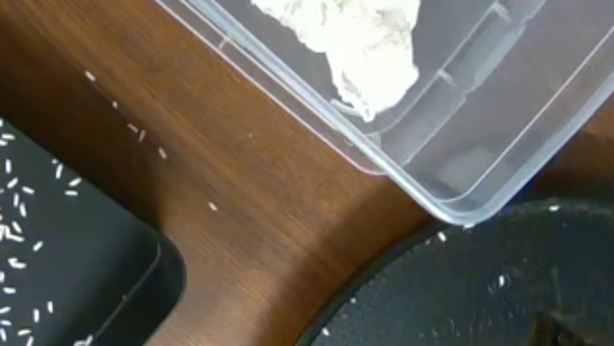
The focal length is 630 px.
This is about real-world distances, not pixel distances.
The Euclidean distance from the spot at 86,72 to the spot at 78,278 measures eleven centimetres.
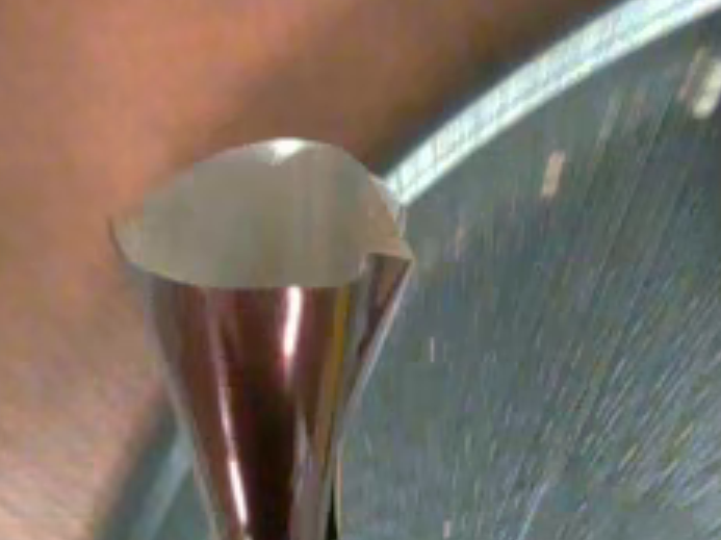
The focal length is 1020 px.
The Euclidean distance from the spot at 372,101 to the spot at 653,391 measures six centimetres.
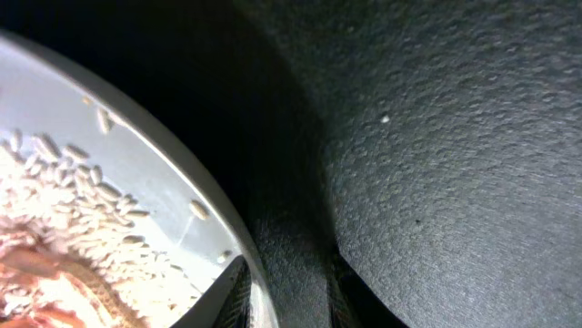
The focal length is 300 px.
The Euclidean distance from the spot at 37,17 to the spot at 116,46 measures two centimetres.
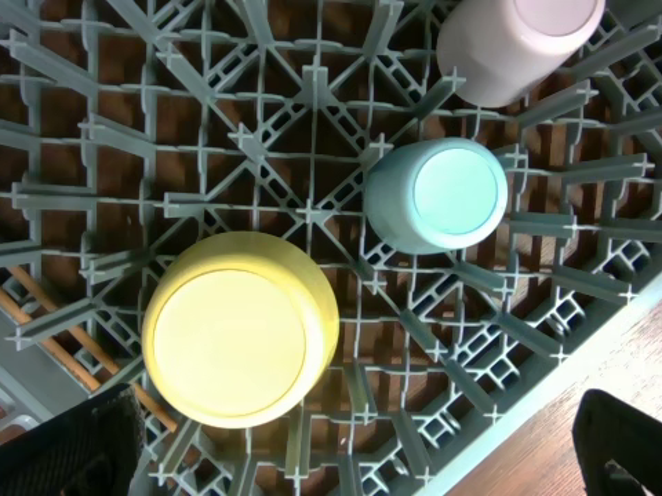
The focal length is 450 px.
The Euclidean distance from the spot at 291,188 to the spot at 459,380 measures eighteen centimetres.
